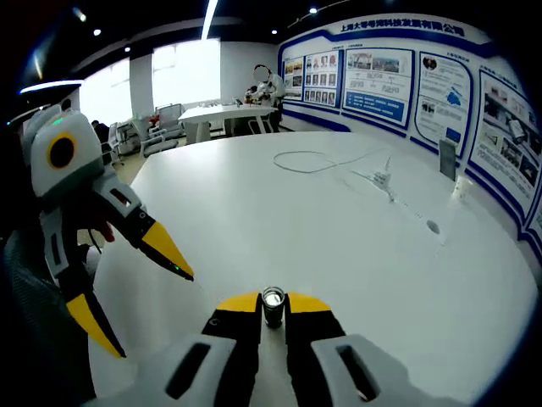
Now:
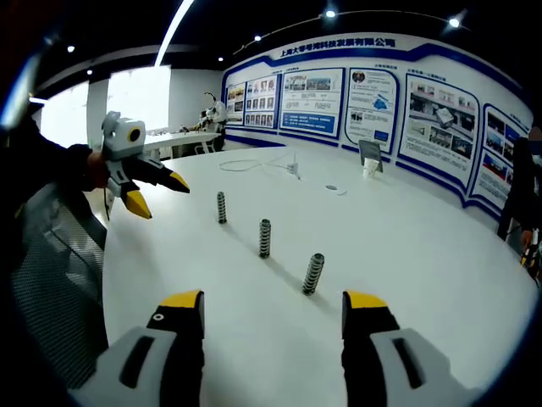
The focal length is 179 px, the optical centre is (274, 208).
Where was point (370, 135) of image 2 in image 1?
[441, 132]
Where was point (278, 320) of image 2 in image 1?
out of view
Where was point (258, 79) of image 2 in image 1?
[318, 53]
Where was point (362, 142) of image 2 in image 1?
[440, 144]
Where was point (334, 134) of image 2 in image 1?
[402, 123]
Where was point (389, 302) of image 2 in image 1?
out of view
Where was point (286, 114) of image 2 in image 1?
[350, 94]
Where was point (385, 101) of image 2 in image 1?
[459, 96]
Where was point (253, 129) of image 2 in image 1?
[313, 106]
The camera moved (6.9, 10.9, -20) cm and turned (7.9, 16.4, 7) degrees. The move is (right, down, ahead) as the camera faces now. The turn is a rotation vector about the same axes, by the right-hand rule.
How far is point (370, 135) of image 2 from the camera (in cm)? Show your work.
In image 1: (441, 132)
Lens distortion: too large to triangulate
Depth by eye ≈ 182.5 cm
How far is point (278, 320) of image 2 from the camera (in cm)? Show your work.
In image 1: out of view, so can't triangulate
Depth by eye ≈ 16.2 cm
